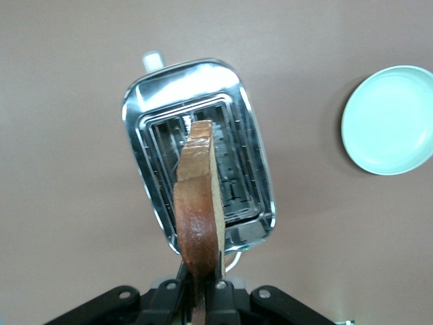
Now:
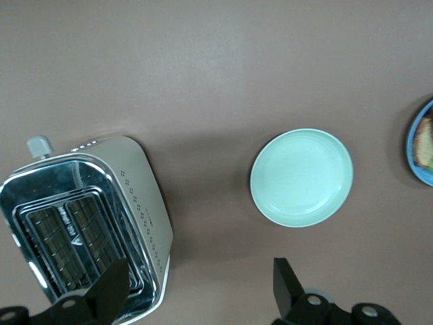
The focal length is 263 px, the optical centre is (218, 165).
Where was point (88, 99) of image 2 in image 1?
[176, 37]
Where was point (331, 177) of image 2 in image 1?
[423, 121]
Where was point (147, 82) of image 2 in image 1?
[238, 19]
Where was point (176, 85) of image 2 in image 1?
[267, 22]
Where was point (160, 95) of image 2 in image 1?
[250, 32]
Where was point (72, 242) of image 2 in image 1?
hidden
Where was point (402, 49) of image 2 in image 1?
out of view
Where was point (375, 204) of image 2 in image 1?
out of view
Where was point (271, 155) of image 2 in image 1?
[362, 97]
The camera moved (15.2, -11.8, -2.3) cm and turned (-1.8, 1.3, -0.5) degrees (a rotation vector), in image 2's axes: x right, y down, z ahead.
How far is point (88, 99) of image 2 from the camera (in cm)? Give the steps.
Match in image 1: (176, 37)
Lens distortion: small
Corrected for the turn = (176, 37) rotated by (1.8, -1.3, 0.5) degrees = (170, 26)
Disparity in x = 170 - 88 = 82 px
Pixels from centre = 170 - 218 = -48 px
Depth = (focal length × move right - pixels from centre × move ahead) / disparity = (263 × 15.2 - (-48) × (-2.3)) / 82 = (3997.6 - 110.4) / 82 = 3887.2 / 82 = 47.4 cm
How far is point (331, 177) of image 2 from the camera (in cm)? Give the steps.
Match in image 1: (423, 121)
Lens distortion: small
Corrected for the turn = (423, 121) rotated by (1.8, -1.3, 0.5) degrees = (415, 115)
Disparity in x = 415 - 331 = 84 px
Pixels from centre = 415 - 218 = 197 px
Depth = (focal length × move right - pixels from centre × move ahead) / disparity = (263 × 15.2 - 197 × (-2.3)) / 84 = (3997.6 - (-453.1)) / 84 = 4450.7 / 84 = 53.0 cm
